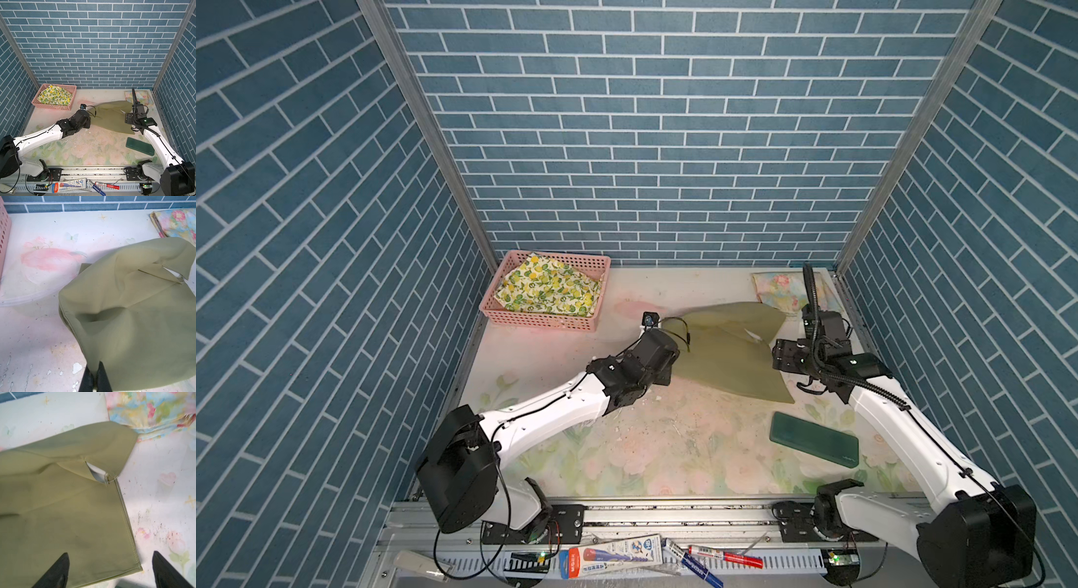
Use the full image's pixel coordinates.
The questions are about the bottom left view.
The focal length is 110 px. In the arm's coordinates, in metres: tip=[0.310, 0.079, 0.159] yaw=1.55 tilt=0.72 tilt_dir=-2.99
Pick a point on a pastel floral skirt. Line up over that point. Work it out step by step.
Pastel floral skirt: pixel (158, 408)
Going straight down, the gripper lands at: (118, 536)
Error right in the picture: about 0.108 m
Error up in the picture: about 0.286 m
Picture right, in the arm's axes = (cos(yaw), sin(yaw)) = (cos(1.55), sin(1.55)) = (0.021, 1.000)
Picture up, in the arm's axes = (-sin(yaw), cos(yaw)) = (-1.000, 0.021)
Move = error right * picture right + error up * picture up = 0.108 * (0.021, 1.000) + 0.286 * (-1.000, 0.021) = (-0.284, 0.114) m
New position = tip + move = (0.310, 0.079) + (-0.284, 0.114) = (0.026, 0.193) m
Distance to move = sqrt((-0.284)^2 + 0.114^2) = 0.306 m
Lined up before moving (within 0.02 m)? 0.306 >= 0.02, so no
